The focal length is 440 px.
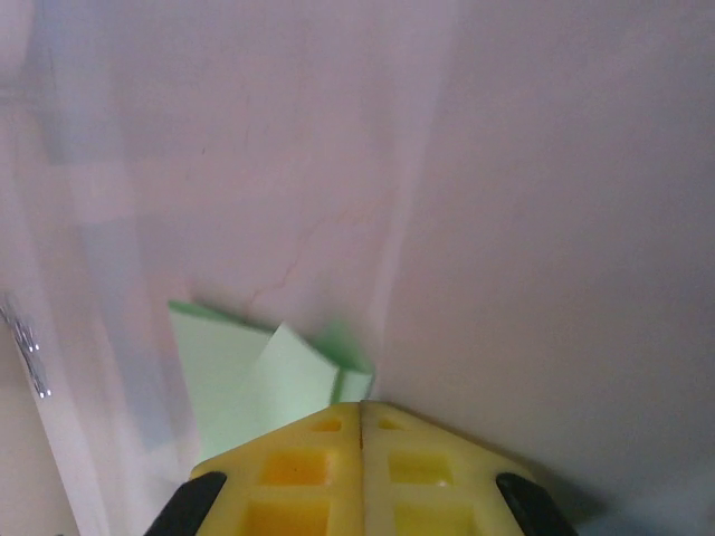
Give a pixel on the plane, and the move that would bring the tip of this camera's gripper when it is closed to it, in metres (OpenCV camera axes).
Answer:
[253, 380], offset (-0.030, -0.002, 0.031)

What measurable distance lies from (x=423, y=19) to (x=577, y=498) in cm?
7.5

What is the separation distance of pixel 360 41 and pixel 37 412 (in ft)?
2.600

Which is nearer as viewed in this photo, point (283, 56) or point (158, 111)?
point (283, 56)

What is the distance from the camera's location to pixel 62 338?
0.349m

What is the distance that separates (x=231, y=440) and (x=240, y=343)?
0.139ft

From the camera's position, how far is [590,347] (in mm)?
59

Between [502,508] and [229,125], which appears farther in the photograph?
[229,125]

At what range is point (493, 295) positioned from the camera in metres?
0.067

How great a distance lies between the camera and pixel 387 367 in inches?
3.46

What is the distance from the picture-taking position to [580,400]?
61 mm

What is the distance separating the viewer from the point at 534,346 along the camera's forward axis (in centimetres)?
6.4

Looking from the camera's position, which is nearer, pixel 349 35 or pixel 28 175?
pixel 349 35

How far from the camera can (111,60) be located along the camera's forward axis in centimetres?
14.8

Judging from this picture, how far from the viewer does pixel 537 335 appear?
6.4 cm

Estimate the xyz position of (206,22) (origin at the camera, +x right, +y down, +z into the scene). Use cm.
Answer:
(-3.5, -5.8, 10.3)

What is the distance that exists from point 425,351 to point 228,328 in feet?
0.223

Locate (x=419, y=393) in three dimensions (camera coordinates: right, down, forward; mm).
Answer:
(12, 24, 83)
